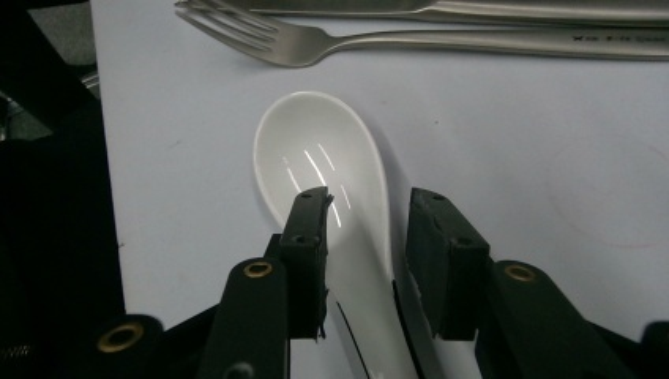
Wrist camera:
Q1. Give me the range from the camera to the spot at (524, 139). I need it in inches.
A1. approximately 4.7 in

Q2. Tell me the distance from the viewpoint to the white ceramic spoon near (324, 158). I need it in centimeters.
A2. approximately 11.5 cm

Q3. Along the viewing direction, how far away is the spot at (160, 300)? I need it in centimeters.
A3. approximately 12.2 cm

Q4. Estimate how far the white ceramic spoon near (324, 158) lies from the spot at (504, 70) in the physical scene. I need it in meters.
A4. approximately 0.079 m

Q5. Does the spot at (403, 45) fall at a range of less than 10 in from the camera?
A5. yes

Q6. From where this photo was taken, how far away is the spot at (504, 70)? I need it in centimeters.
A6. approximately 13.2 cm

